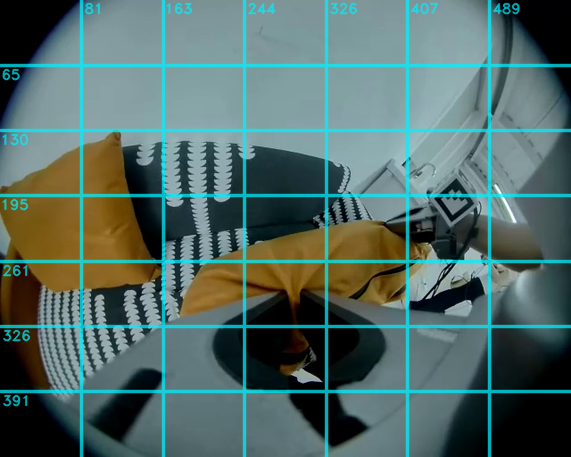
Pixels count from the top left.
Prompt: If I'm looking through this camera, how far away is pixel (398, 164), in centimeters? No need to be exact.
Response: 75 cm

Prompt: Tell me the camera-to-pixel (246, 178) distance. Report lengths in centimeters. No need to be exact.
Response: 38 cm

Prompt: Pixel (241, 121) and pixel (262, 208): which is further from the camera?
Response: Pixel (262, 208)

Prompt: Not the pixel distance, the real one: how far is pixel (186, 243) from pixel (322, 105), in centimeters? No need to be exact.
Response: 65 cm

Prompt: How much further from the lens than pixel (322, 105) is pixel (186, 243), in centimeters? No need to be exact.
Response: 8 cm

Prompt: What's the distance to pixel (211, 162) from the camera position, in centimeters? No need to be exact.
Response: 30 cm

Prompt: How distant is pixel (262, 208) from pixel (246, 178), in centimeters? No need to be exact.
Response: 13 cm

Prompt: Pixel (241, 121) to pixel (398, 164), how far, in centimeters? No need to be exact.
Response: 101 cm

